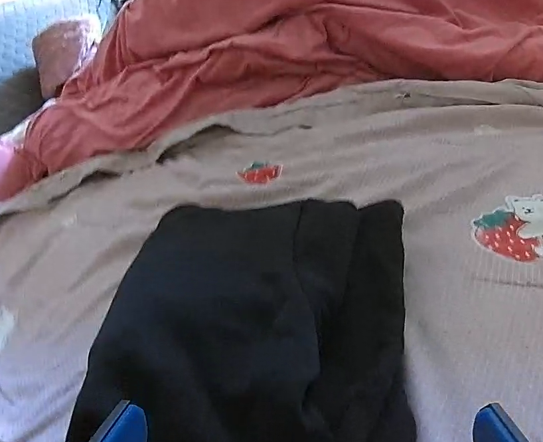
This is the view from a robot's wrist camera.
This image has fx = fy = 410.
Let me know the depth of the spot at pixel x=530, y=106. 0.447 meters
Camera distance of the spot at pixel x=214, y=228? 0.322 meters
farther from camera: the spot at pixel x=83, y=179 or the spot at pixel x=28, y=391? the spot at pixel x=83, y=179
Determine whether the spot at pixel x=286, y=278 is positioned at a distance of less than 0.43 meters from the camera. yes
